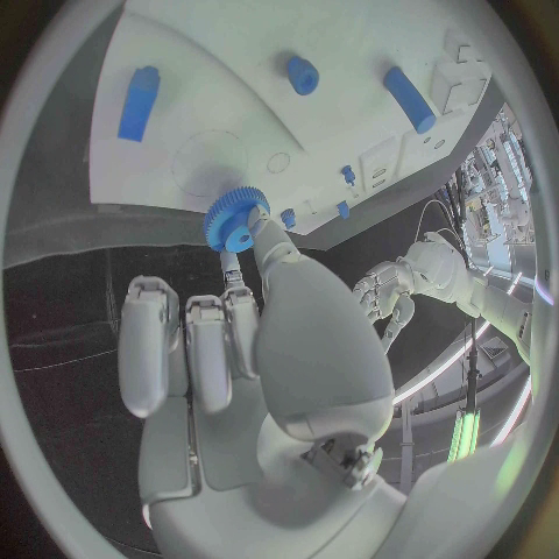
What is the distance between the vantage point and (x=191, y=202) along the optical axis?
5.43 inches

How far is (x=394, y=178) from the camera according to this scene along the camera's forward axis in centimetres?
22.4

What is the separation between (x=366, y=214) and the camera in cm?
41.5

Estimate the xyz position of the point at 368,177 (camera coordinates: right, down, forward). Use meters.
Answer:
(0.143, -0.123, 0.193)

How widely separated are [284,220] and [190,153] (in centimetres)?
16.4

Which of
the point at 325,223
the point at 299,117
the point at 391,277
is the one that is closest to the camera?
the point at 299,117

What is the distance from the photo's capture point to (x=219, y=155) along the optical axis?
0.10 metres

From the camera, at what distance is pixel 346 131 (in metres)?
0.11

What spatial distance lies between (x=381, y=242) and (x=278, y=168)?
730 millimetres

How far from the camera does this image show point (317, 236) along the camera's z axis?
1.546 ft

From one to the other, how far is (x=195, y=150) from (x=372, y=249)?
0.81m

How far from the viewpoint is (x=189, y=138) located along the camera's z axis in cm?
8.0

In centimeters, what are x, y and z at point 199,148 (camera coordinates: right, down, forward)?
(-5.4, -7.6, 9.1)

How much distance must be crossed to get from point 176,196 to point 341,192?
243 mm

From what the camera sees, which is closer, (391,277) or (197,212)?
(197,212)

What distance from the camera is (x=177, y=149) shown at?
8.3 cm

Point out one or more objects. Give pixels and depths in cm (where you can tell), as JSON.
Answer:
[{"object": "task board", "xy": [211, 163], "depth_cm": 10.8}, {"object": "blue gear", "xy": [238, 219]}]

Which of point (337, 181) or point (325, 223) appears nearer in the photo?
point (337, 181)
